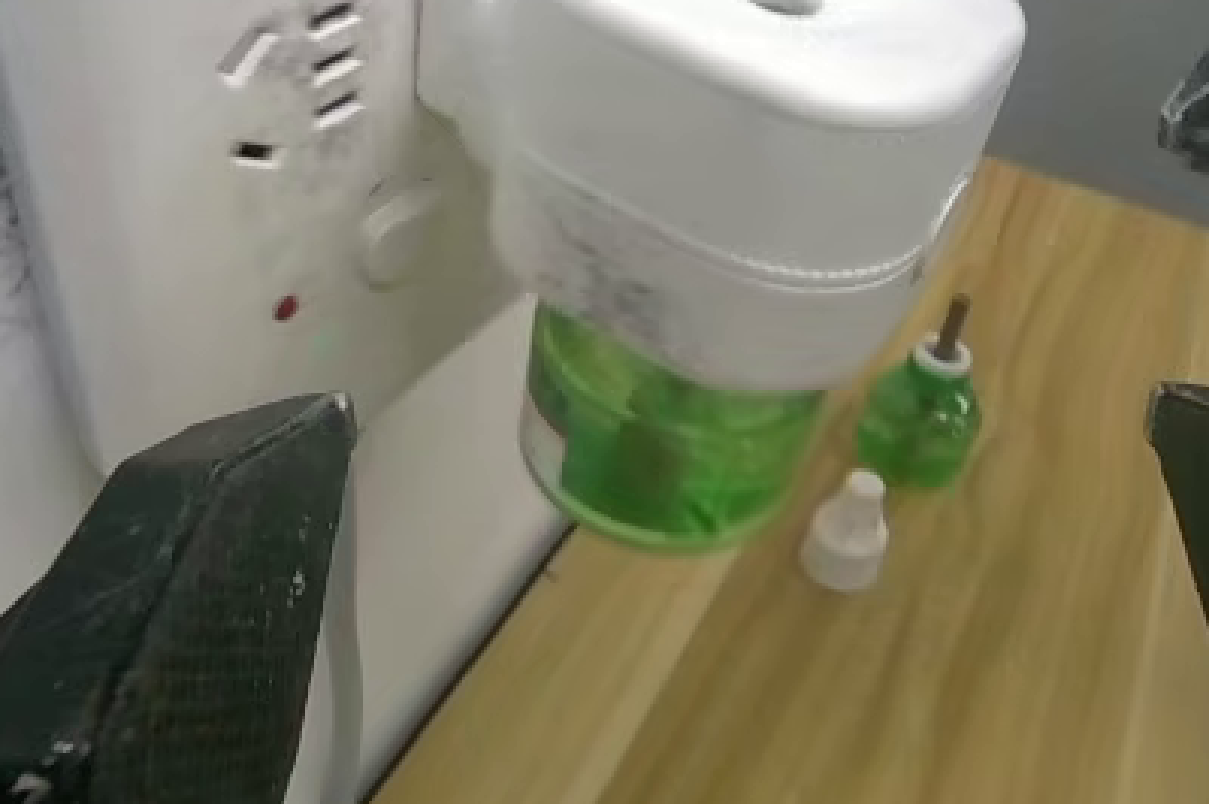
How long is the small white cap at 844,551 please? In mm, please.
I'd guess 44 millimeters.

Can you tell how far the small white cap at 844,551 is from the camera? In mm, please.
That's 405 millimeters.

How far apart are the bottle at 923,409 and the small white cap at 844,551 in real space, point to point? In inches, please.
Close to 2.7 inches.

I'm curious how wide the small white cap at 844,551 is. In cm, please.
Close to 2.6 centimeters.

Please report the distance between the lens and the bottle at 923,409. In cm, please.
That's 44.2 centimeters.

